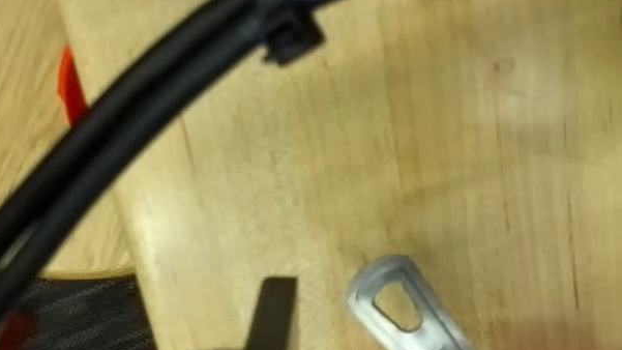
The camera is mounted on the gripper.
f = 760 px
How far is pixel column 464, row 125 from me, looking through this camera in cm? 21
distance camera pixel column 259, row 162
In cm, please. 22
What's the distance from my viewpoint to pixel column 55, row 347 in cm? 130
Depth reading at pixel column 522, row 206 in cm? 22
Guess how far pixel column 460, row 311 is from the lens. In cm, please. 23
Q: distance between pixel column 460, row 311 and pixel column 55, row 347 in cm? 120
